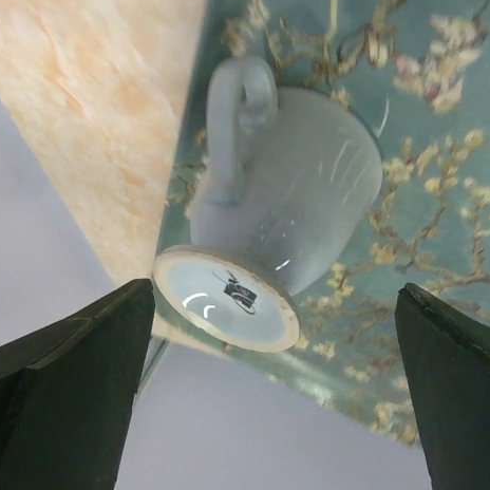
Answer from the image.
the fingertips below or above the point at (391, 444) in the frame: above
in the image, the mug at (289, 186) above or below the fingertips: above
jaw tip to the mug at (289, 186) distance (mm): 58
